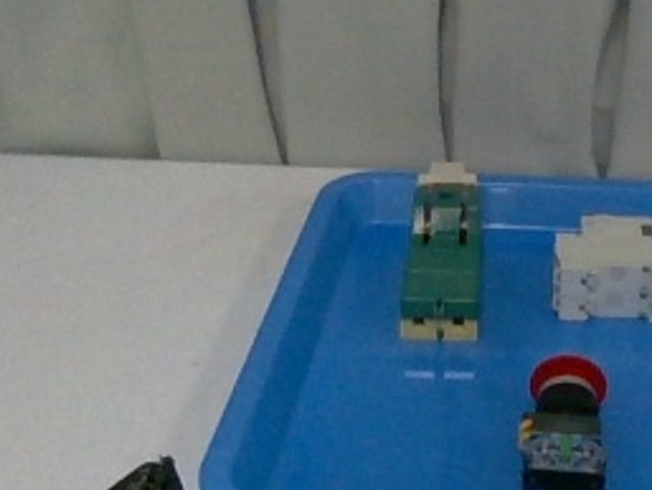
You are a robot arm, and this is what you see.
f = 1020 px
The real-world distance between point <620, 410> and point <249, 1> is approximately 15.2 inches.
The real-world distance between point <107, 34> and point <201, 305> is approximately 9.4 inches.
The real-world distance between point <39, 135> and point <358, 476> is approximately 17.4 inches.
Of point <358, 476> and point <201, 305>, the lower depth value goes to point <358, 476>.
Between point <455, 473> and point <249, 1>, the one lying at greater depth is point <249, 1>.
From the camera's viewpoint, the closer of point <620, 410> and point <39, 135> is point <620, 410>.
